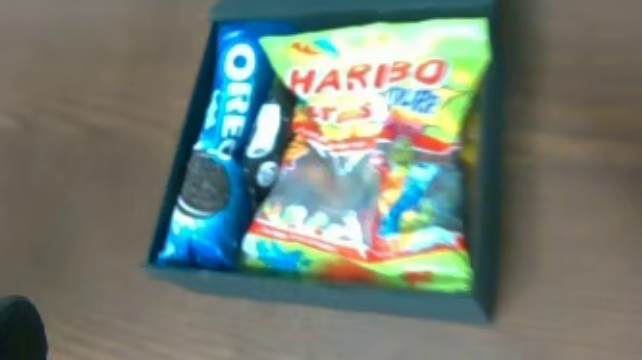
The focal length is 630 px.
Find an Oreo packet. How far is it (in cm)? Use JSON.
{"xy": [213, 214], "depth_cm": 36.6}
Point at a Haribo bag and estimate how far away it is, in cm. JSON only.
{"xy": [357, 220], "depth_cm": 34.1}
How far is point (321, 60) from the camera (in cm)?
39.3
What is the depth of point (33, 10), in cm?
63.1
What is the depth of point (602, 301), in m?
0.360
